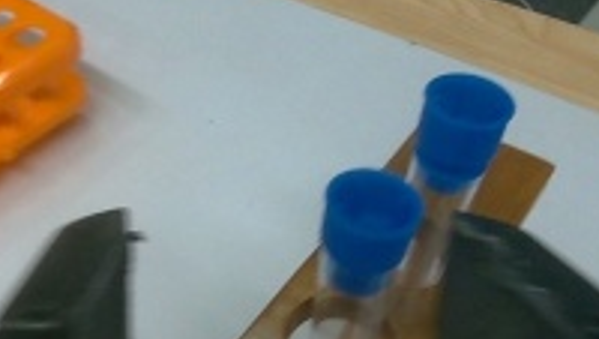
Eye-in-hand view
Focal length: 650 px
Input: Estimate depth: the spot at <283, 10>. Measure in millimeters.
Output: 376 millimeters
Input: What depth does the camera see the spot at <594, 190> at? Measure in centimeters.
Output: 28.7 centimeters
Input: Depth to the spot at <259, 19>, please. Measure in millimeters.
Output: 370 millimeters
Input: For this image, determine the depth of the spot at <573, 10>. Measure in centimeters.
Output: 158.2 centimeters
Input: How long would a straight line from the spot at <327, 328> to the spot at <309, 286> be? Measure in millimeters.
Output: 14 millimeters
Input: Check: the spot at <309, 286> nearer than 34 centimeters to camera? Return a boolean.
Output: true
